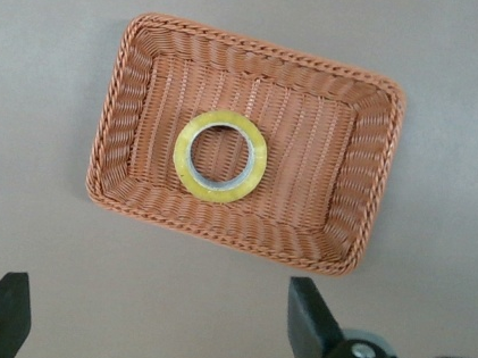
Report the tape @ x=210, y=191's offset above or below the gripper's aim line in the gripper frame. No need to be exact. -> down: 5 cm
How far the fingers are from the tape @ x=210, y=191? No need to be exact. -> roughly 41 cm
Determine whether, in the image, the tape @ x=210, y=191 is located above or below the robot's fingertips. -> above
